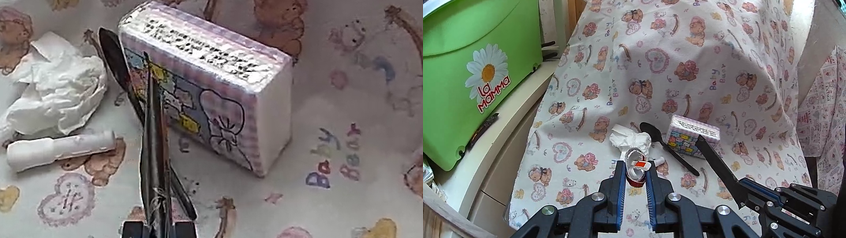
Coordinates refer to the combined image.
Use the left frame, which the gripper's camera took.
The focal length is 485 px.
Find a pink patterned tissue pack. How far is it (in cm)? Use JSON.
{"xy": [208, 84], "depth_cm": 17.7}
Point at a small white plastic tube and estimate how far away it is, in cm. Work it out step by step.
Location: (59, 148)
Opposite edges: (6, 158), (118, 139)
Size in pixels = sqrt((118 - 6)^2 + (158 - 139)^2) = 114 px
Actual size ≈ 5.5 cm
Depth = focal length * actual size / size in pixels = 485 * 5.5 / 114 = 23.4 cm
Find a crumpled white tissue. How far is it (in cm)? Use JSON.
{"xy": [59, 92], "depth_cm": 23.3}
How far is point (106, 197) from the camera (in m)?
0.21
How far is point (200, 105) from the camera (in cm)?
18.9
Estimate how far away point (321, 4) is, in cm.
19.0
